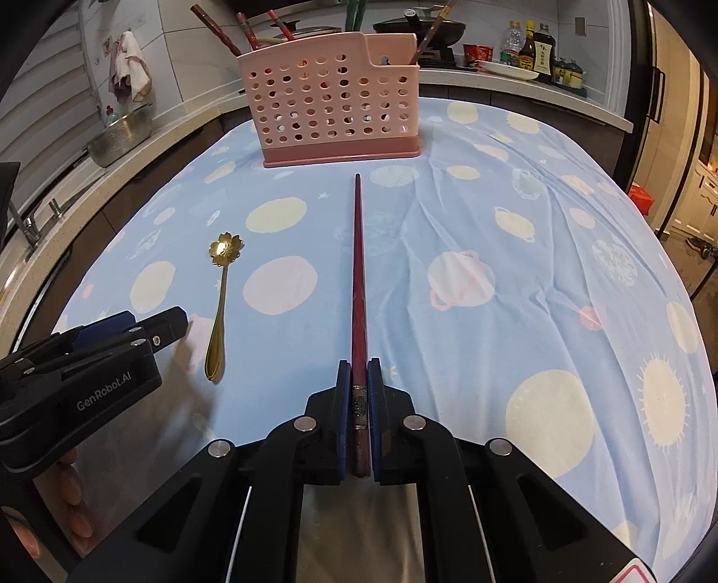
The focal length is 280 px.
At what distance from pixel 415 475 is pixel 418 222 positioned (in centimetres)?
16.8

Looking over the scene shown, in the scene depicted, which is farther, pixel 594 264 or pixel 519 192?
pixel 519 192

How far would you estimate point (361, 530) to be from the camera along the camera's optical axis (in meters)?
0.083

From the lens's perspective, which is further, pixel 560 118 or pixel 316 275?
pixel 560 118

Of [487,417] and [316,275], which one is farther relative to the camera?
[316,275]

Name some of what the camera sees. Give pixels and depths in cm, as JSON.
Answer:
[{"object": "dark red chopstick", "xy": [357, 268], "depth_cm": 16.3}, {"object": "blue tablecloth", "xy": [515, 314], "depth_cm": 13.9}, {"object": "pink utensil holder", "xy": [332, 103], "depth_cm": 22.9}]

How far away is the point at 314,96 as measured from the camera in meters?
0.222

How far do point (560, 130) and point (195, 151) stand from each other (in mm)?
1072

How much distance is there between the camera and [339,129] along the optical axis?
0.254 m

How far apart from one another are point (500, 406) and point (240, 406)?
0.408 feet

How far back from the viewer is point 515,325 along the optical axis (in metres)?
0.135

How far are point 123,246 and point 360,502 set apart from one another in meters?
0.357

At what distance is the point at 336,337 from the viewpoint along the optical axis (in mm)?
142

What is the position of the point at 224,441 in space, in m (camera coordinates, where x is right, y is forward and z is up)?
(-0.040, 0.067, -0.041)

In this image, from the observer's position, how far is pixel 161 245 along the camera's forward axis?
0.729 feet

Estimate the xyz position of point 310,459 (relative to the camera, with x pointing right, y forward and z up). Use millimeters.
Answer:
(-14, 69, -44)

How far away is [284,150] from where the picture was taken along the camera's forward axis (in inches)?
10.98

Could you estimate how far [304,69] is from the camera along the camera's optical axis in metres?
0.197
